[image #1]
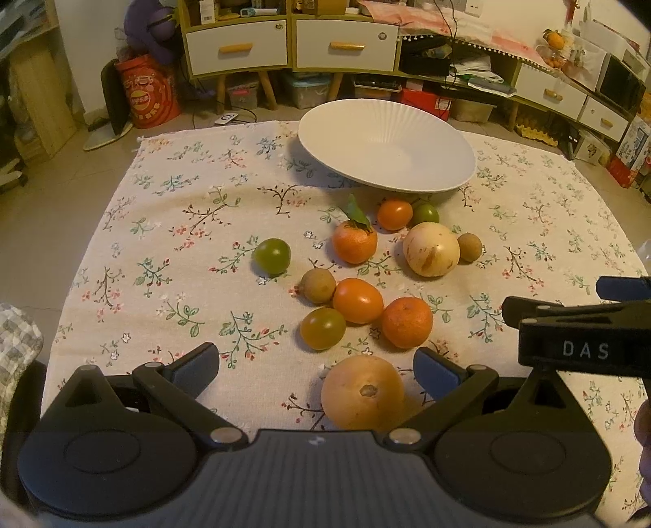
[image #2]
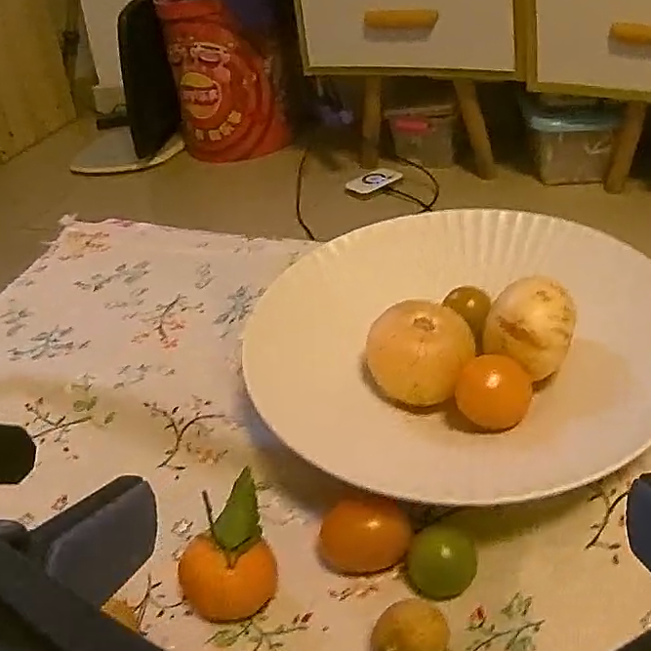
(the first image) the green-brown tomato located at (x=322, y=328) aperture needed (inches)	1.2
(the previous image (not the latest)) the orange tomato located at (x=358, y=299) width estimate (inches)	1.5
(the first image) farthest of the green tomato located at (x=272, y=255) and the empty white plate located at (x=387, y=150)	empty white plate
